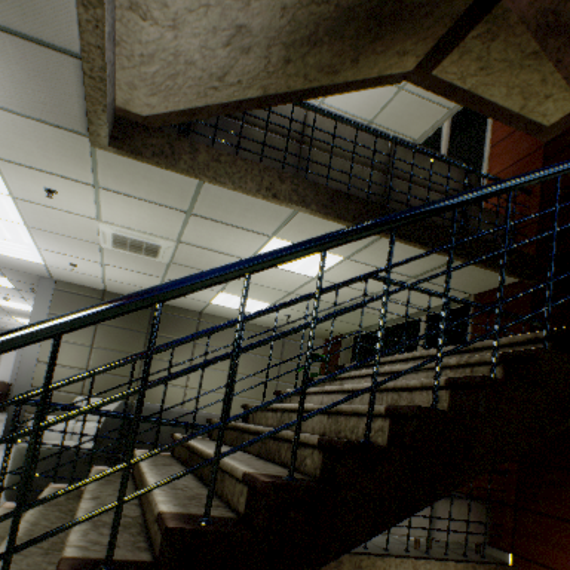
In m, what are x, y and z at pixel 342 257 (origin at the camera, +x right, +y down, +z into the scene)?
(0.72, -0.30, 6.16)

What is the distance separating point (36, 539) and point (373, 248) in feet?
16.0

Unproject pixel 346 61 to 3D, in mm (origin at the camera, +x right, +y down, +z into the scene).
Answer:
(566, -2011, 4801)

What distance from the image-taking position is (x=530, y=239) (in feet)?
7.54

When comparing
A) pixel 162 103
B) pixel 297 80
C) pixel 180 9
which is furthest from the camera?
pixel 297 80

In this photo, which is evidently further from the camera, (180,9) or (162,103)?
(162,103)

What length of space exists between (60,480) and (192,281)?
313 centimetres

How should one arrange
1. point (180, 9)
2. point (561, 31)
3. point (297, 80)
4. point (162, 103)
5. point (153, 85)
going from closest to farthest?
point (561, 31) → point (180, 9) → point (153, 85) → point (162, 103) → point (297, 80)

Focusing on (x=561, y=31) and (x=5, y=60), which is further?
(x=5, y=60)

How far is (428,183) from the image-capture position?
19.4 ft

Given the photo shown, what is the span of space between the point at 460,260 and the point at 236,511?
439 centimetres

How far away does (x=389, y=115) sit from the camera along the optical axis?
9.03m

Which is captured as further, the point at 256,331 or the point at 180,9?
the point at 256,331

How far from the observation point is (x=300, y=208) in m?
4.85

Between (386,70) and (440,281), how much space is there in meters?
2.60

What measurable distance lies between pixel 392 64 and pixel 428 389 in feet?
13.1

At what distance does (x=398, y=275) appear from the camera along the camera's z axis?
6421 millimetres

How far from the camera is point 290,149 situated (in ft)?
17.5

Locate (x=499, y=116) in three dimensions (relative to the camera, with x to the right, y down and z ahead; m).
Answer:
(2.53, -1.92, 6.03)

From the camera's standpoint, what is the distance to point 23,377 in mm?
8896

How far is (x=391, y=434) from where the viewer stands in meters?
1.94

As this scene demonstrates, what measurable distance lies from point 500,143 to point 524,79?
5.83 feet

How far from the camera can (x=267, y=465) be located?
2.15 m
